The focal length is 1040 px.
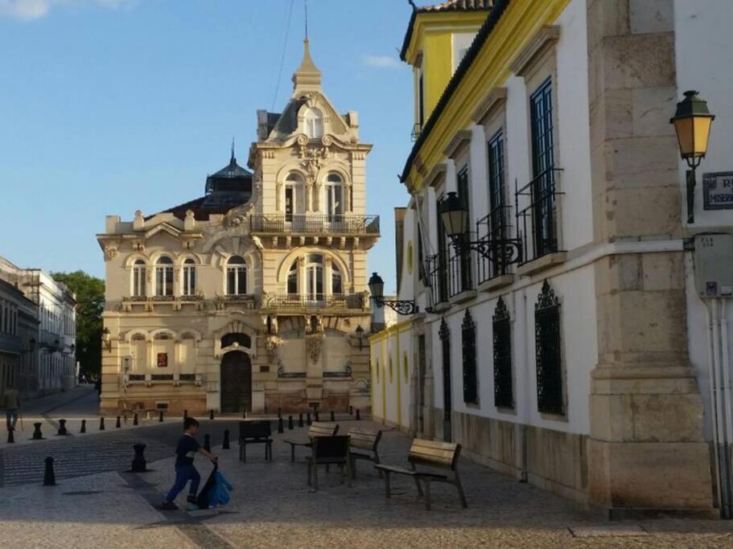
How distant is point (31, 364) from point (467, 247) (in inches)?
2313

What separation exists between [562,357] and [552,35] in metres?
3.95

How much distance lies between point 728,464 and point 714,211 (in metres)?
2.57

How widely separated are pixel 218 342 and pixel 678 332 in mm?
35866

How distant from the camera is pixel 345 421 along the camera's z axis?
37.2 metres

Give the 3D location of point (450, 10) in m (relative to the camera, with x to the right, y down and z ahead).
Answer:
(1.95, -6.10, 23.98)

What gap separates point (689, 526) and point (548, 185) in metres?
4.97

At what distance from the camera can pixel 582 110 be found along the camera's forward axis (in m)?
11.8

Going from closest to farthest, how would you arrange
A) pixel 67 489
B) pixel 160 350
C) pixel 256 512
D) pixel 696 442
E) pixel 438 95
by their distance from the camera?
pixel 696 442 → pixel 256 512 → pixel 67 489 → pixel 438 95 → pixel 160 350

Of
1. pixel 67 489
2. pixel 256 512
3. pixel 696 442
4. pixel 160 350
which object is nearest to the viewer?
pixel 696 442

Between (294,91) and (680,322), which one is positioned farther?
(294,91)

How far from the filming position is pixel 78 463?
20674mm

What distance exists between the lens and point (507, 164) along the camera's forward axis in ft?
51.1

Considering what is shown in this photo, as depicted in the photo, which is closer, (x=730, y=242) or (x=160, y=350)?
(x=730, y=242)

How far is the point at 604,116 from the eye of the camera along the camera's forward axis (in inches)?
429

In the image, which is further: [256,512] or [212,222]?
[212,222]

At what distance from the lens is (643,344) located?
10679 mm

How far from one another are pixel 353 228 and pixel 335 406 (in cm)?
783

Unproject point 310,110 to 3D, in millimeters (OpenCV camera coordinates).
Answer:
(-2485, -7345, 46595)

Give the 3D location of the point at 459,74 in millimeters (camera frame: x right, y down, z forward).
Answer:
(1592, -3418, 17765)

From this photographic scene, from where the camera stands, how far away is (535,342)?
14.3 metres

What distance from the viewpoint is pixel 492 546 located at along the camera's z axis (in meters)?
9.51

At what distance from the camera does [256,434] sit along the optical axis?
20.3m
